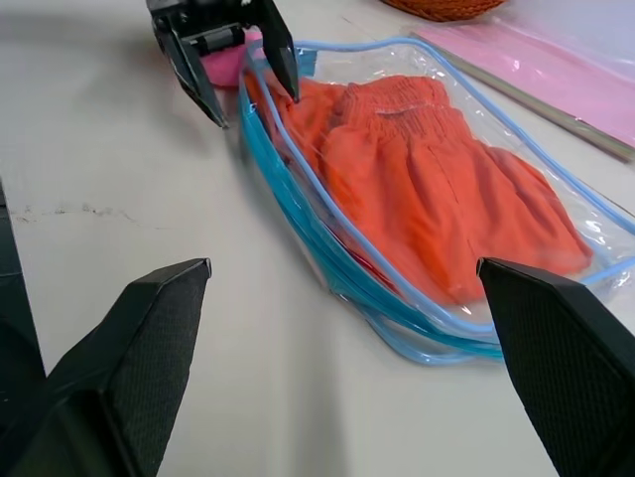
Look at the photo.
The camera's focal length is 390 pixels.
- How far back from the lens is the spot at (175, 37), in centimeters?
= 24.1
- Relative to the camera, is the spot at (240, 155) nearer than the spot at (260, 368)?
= nope
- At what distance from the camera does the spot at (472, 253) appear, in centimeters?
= 20.9
